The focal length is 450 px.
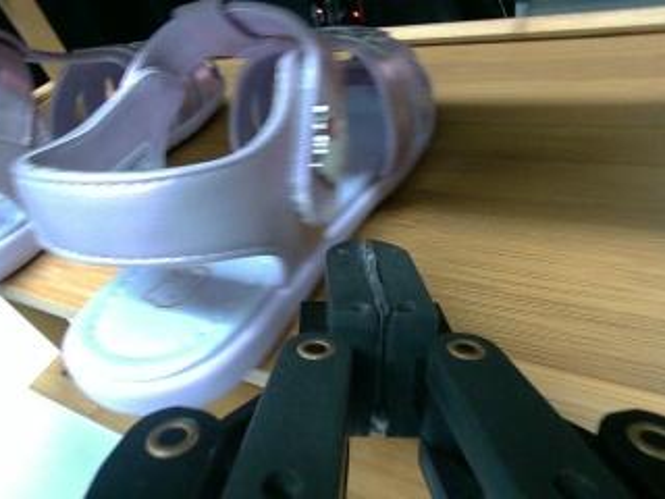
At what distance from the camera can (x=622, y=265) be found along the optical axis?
0.388 ft

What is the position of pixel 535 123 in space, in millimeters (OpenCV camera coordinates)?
(78, -48, 174)

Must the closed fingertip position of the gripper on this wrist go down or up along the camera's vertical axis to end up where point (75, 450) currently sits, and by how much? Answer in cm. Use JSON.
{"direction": "down", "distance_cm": 13.8}

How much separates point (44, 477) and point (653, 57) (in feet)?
1.411

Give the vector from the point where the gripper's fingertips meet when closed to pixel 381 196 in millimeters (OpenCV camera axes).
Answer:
(10, -25, 43)

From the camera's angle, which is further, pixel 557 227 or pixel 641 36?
pixel 641 36

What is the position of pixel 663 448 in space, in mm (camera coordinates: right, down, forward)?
(41, 24, 56)

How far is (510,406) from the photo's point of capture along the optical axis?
2.32 inches

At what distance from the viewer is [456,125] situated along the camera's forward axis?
7.30 inches

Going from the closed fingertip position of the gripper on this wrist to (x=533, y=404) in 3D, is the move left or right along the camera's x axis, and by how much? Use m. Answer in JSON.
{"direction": "right", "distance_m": 0.020}

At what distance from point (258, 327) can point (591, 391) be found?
0.072m

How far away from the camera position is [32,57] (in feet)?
0.575

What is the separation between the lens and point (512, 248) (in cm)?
13.1

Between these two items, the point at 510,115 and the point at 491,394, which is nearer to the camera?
the point at 491,394

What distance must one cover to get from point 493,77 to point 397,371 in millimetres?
174

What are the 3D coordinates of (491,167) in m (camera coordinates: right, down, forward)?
(0.056, -0.029, 0.160)

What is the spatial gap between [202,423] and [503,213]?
11.5 centimetres

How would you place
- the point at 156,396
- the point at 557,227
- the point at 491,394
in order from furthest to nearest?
the point at 557,227
the point at 156,396
the point at 491,394

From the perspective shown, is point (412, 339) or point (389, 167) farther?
point (389, 167)

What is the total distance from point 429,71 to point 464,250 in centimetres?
12.8

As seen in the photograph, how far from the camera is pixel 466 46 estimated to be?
0.237m

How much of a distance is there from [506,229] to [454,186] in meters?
0.028

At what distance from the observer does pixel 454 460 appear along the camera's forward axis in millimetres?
71

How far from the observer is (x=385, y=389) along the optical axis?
0.080 metres

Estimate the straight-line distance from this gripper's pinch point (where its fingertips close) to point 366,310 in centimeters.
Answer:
3.4

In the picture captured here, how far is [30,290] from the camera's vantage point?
15.4 cm

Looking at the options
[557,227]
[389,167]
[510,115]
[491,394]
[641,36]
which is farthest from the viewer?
[641,36]
